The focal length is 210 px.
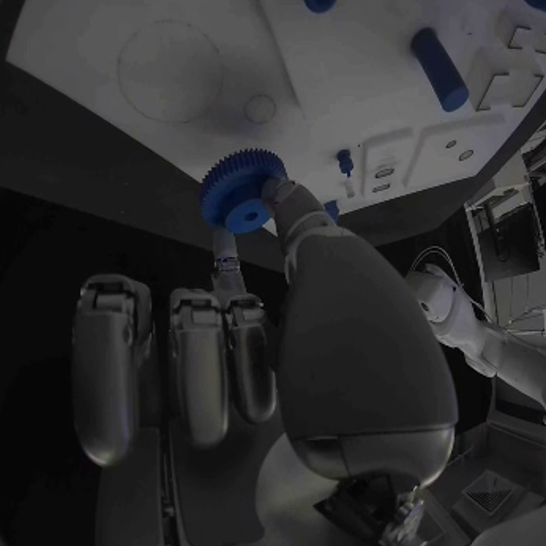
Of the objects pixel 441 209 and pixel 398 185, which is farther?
pixel 441 209

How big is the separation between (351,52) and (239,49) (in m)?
0.06

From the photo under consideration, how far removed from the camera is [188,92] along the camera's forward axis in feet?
0.35

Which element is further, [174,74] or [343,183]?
[343,183]

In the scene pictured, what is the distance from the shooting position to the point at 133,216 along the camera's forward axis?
226 millimetres

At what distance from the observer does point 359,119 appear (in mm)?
150

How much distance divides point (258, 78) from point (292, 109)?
1.44 inches

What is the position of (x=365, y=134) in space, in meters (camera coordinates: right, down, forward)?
(0.085, -0.102, 0.168)

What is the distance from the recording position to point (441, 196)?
0.33 metres

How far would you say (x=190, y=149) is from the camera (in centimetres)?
15.2

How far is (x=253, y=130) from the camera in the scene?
0.15 meters

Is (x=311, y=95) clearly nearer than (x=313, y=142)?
Yes

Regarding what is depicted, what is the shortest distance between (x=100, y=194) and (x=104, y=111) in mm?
104

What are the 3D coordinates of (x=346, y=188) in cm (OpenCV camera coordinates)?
(9.1, -8.4, 24.5)

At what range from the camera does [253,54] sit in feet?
0.31

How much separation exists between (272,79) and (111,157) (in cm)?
13.8

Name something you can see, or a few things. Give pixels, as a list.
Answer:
- blue gear [239, 196]

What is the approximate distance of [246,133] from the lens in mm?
150
